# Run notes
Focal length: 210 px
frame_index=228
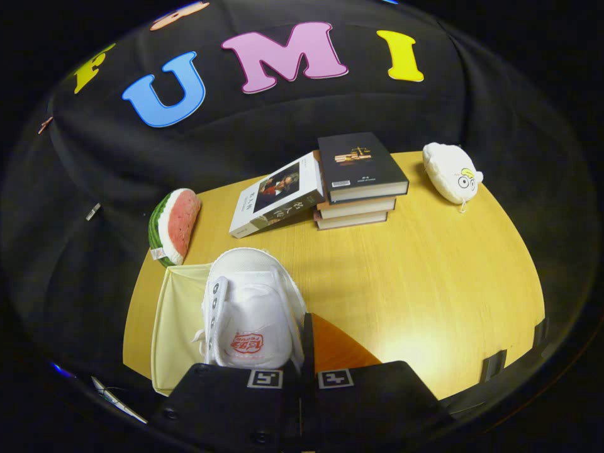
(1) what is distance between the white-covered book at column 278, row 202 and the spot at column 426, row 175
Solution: 460 mm
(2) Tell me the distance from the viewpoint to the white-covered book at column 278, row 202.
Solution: 448 mm
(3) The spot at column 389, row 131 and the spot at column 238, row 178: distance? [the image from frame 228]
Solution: 648 mm
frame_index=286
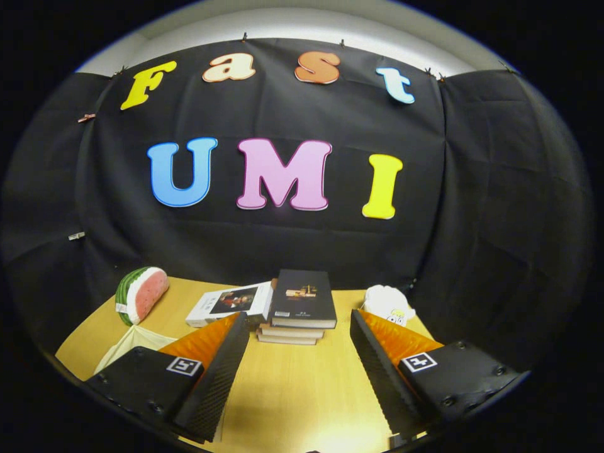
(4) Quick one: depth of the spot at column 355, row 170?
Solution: 800 mm
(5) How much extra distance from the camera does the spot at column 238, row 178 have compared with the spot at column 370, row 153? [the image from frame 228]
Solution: 337 mm
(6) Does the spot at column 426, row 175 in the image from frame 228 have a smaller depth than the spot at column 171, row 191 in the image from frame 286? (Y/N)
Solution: Y
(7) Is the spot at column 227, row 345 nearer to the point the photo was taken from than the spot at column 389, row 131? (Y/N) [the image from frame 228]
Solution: Y
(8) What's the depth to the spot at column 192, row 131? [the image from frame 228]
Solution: 594 mm
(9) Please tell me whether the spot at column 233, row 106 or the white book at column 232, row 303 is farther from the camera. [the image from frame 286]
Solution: The spot at column 233, row 106
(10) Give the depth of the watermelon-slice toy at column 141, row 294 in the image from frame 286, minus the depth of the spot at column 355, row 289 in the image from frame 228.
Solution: 97 mm
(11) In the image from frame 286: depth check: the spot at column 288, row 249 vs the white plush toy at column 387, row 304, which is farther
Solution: The spot at column 288, row 249
